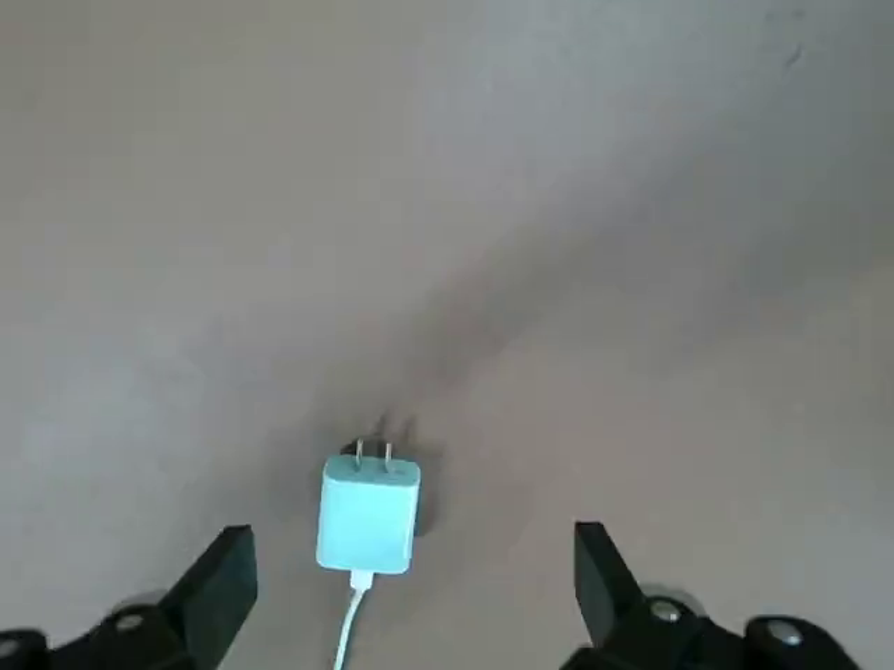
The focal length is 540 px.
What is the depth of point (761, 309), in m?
0.245
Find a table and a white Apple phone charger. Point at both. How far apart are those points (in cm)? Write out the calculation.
Table: at (630, 211), depth: about 23.4 cm
White Apple phone charger: at (368, 514), depth: about 23.2 cm
Offset across the image: about 17.3 cm
Depth offset = 23.4 - 23.2 = 0.2 cm
Total distance = sqrt(offset across the image^2 + depth offset^2) = sqrt(17.3^2 + 0.2^2) = 17.3 cm
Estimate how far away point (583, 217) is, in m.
0.234
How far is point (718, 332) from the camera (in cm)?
24.6
